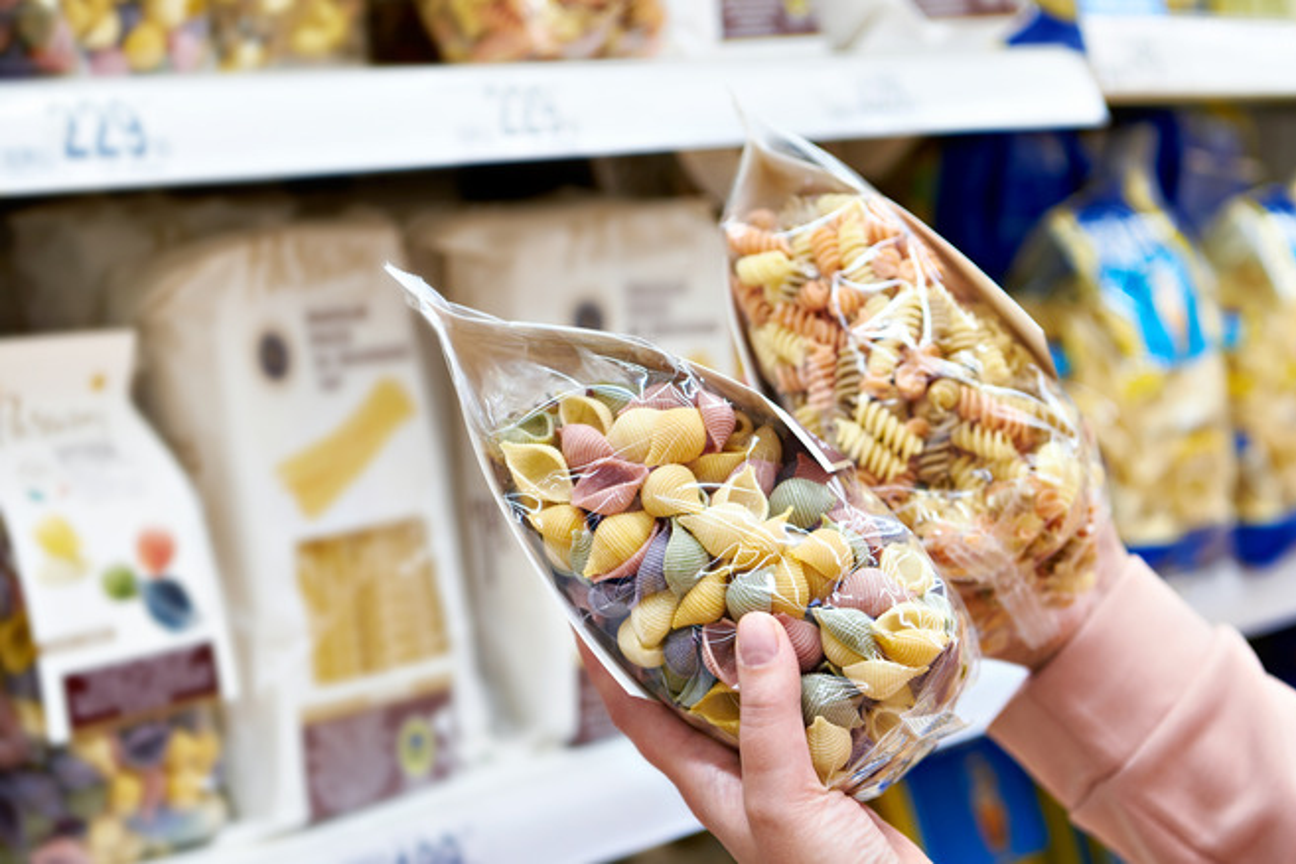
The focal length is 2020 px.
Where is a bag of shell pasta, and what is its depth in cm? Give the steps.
Position in the image: (709, 539)
Endpoints: (393, 271), (949, 728)
Size in pixels = sqrt((949 - 393)^2 + (728 - 271)^2) = 720 px
True size: about 23.0 cm
Depth = focal length * true size / size in pixels = 2020 * 23.0 / 720 = 64.5 cm
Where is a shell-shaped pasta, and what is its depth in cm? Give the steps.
Position in the image: (732, 535)
Endpoints: (679, 517), (776, 553)
Size in pixels = sqrt((776 - 679)^2 + (553 - 517)^2) = 103 px
True size: about 3.2 cm
Depth = focal length * true size / size in pixels = 2020 * 3.2 / 103 = 62.8 cm
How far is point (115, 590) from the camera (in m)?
0.94
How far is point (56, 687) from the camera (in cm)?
90.8
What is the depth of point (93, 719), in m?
0.92
